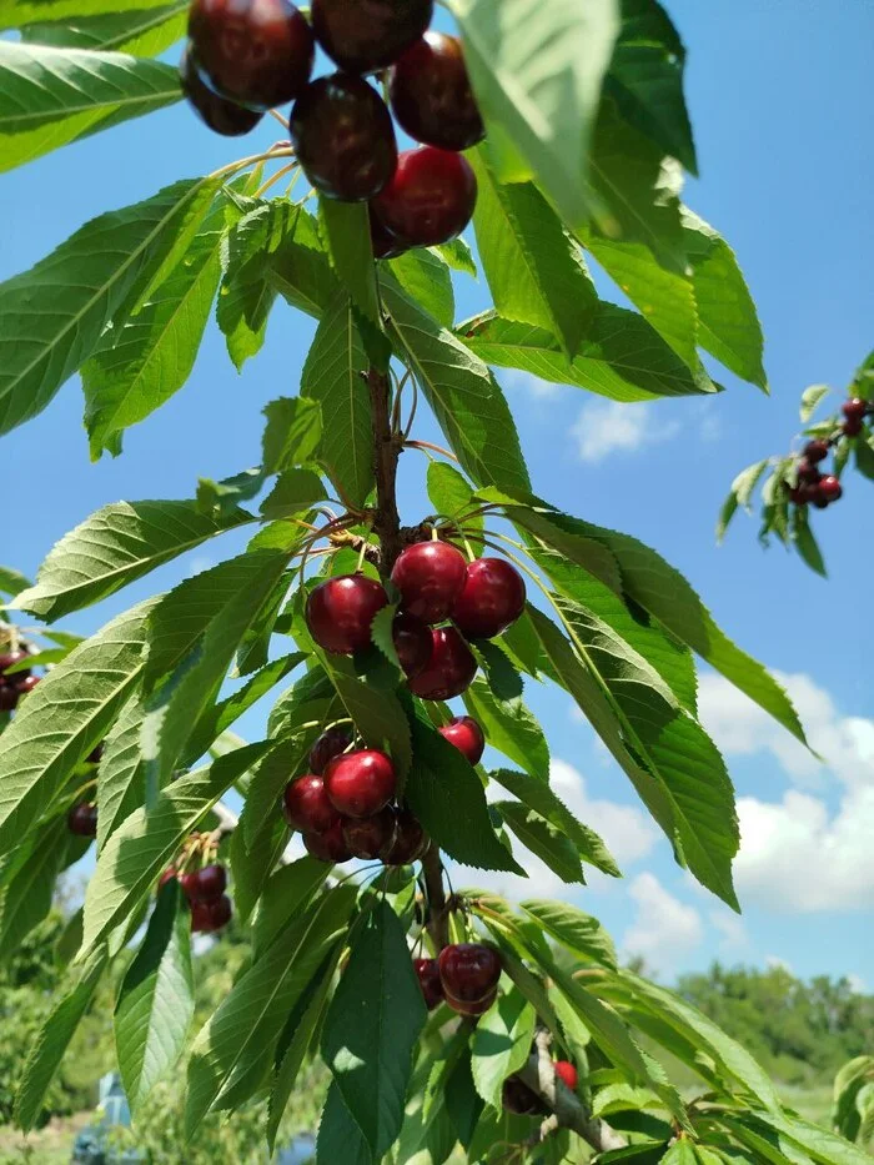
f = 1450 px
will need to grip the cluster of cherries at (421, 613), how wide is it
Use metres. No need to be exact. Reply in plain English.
It measures about 0.06 meters.

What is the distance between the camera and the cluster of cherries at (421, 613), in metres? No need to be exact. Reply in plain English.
About 0.43 meters.

